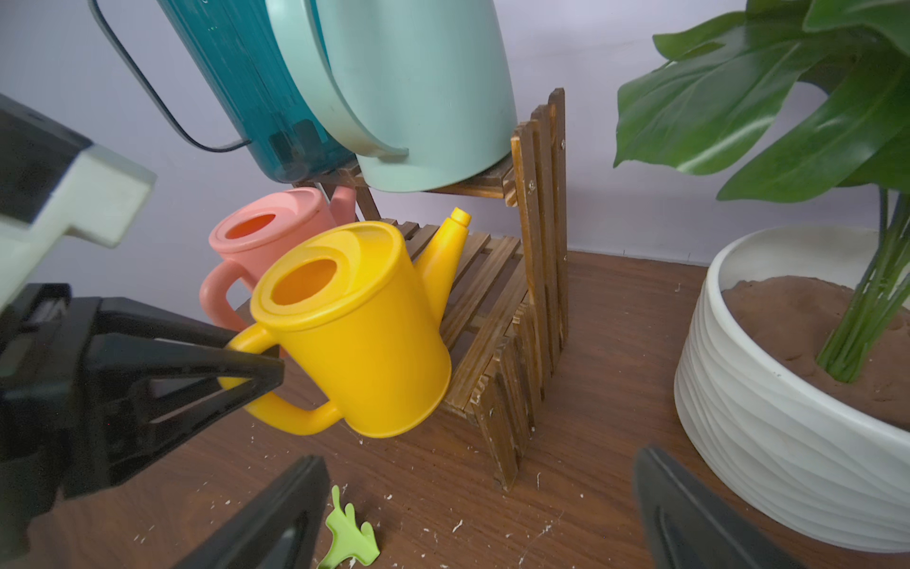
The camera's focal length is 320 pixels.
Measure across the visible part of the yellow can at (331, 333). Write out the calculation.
Actual size ~ 13.8 cm
Edge pixels: (301, 243), (366, 436)
Size in pixels = sqrt((366 - 301)**2 + (436 - 243)**2) = 204 px
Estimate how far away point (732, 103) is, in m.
0.132
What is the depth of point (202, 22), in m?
0.235
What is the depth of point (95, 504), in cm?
43.8
